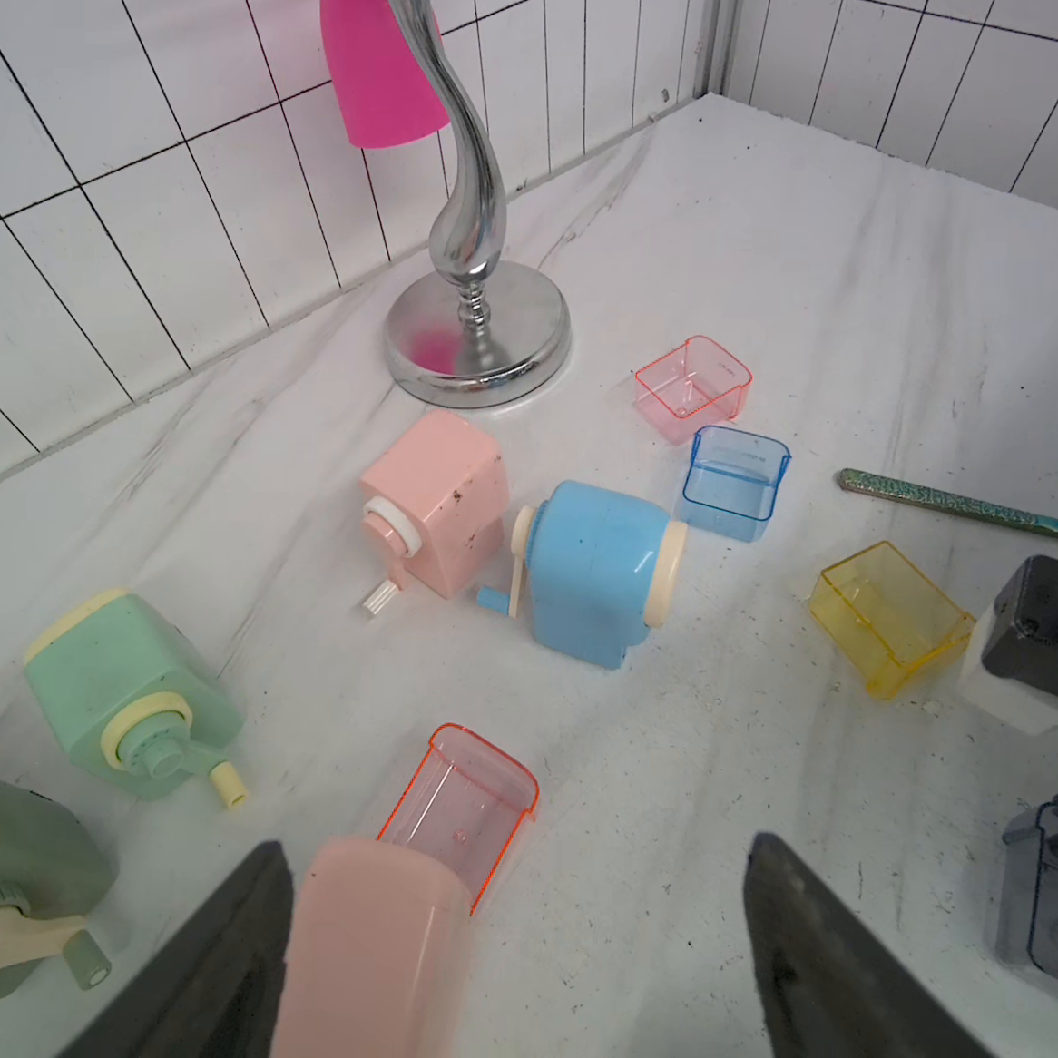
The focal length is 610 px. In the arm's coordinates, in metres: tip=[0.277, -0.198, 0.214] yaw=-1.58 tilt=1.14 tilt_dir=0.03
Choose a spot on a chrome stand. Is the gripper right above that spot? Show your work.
Chrome stand: at (476, 334)
Spot straight below the gripper: (532, 969)
Offset right in the picture ~ -0.024 m
Offset up in the picture ~ 0.363 m
Picture right, in the arm's axes = (cos(yaw), sin(yaw)) = (cos(-1.58), sin(-1.58)) = (-0.009, -1.000)
Picture up, in the arm's axes = (-sin(yaw), cos(yaw)) = (1.000, -0.009)
Move = offset right * picture right + offset up * picture up = -0.024 * (-0.009, -1.000) + 0.363 * (1.000, -0.009) = (0.363, 0.021) m
Target = tip + move = (0.277, -0.198) + (0.363, 0.021) = (0.640, -0.177) m
Length of the move = sqrt(0.363**2 + 0.021**2) = 0.364 m
Lined up (within 0.02 m)? 0.364 >= 0.02, so no
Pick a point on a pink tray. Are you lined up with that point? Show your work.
Pink tray: at (471, 795)
Spot straight below the gripper: (532, 969)
Offset right in the picture ~ -0.026 m
Offset up in the picture ~ 0.064 m
Picture right, in the arm's axes = (cos(yaw), sin(yaw)) = (cos(-1.58), sin(-1.58)) = (-0.009, -1.000)
Picture up, in the arm's axes = (-sin(yaw), cos(yaw)) = (1.000, -0.009)
Move = offset right * picture right + offset up * picture up = -0.026 * (-0.009, -1.000) + 0.064 * (1.000, -0.009) = (0.064, 0.025) m
Target = tip + move = (0.277, -0.198) + (0.064, 0.025) = (0.341, -0.173) m
Length of the move = sqrt(0.064**2 + 0.025**2) = 0.069 m
Lined up (within 0.02 m)? 0.069 >= 0.02, so no
